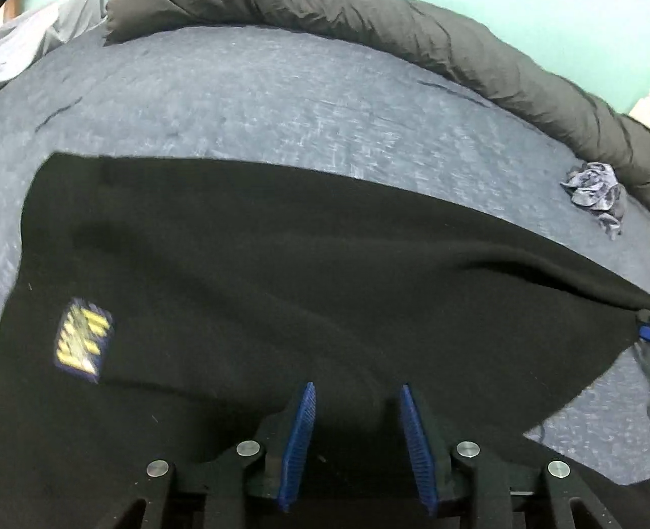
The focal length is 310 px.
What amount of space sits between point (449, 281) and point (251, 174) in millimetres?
151

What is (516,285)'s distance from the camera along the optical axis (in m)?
0.210

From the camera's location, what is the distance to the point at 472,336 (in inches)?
6.86

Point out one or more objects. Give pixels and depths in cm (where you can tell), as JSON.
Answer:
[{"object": "blue bed sheet", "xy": [254, 103], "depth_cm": 31.0}, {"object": "rolled dark grey duvet", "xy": [406, 22]}, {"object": "black garment", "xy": [254, 275], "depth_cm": 15.9}]

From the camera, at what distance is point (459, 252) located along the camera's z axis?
0.655ft

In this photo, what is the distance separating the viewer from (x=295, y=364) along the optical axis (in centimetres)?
14.0

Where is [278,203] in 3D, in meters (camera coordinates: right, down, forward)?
(-0.029, -0.039, 0.193)

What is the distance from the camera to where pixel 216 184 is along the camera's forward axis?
0.193 metres

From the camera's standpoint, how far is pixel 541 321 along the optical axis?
197mm

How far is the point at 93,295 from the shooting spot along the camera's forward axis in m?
0.126

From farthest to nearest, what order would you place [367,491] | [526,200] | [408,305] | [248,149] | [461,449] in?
[526,200] > [248,149] > [408,305] > [367,491] > [461,449]

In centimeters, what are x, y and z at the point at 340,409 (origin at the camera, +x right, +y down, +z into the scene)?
(0.6, 6.6, 13.1)

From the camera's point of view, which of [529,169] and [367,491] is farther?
[529,169]

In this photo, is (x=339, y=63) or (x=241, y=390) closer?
(x=241, y=390)

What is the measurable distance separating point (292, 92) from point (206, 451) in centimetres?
37.7

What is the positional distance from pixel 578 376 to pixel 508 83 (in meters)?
0.721

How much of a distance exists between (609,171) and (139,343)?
72.6cm

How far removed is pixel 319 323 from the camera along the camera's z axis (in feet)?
0.502
